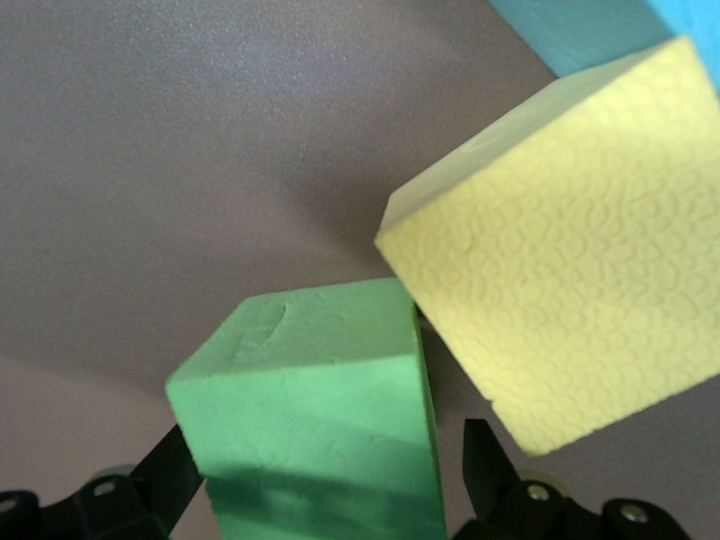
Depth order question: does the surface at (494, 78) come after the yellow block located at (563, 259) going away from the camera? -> yes
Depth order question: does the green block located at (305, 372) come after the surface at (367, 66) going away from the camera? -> no
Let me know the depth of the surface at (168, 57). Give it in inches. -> The surface at (168, 57) sits about 5.4 in away.
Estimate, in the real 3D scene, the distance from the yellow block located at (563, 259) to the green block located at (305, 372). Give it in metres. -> They're about 0.058 m apart.
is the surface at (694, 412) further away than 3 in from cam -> yes
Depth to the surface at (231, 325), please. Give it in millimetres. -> Roughly 131 mm from the viewpoint.
